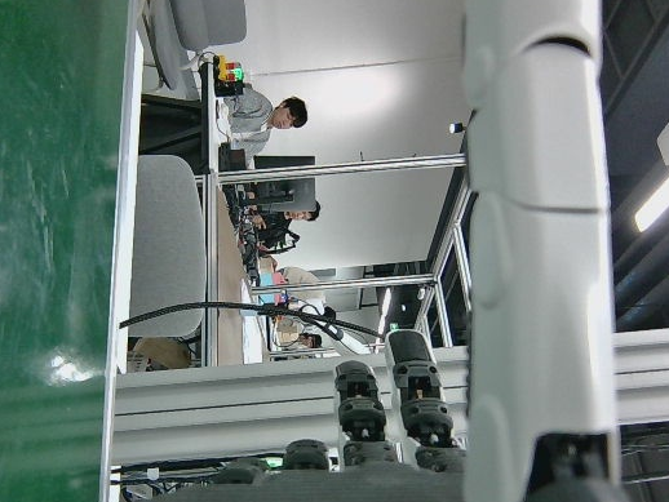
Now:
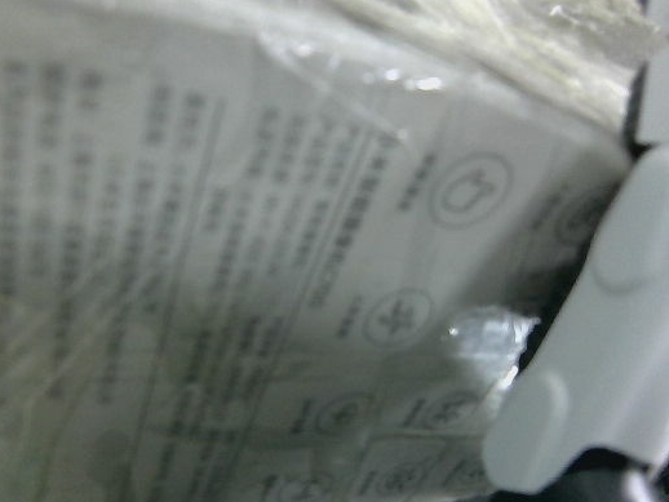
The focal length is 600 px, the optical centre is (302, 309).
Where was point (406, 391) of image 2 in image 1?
out of view
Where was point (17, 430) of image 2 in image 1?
out of view
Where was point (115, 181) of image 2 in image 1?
out of view
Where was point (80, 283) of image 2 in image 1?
out of view
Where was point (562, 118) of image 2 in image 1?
out of view
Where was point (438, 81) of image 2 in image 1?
out of view
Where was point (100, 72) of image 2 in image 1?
out of view
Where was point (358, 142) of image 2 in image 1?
out of view
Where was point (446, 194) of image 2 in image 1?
out of view
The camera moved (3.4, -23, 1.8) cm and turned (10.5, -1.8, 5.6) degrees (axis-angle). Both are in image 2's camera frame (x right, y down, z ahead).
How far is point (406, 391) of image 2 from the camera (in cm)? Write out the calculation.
In image 1: out of view, so can't triangulate
Depth ≈ 12.5 cm
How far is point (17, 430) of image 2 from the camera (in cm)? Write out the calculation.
In image 1: out of view, so can't triangulate
Depth ≈ 10.7 cm
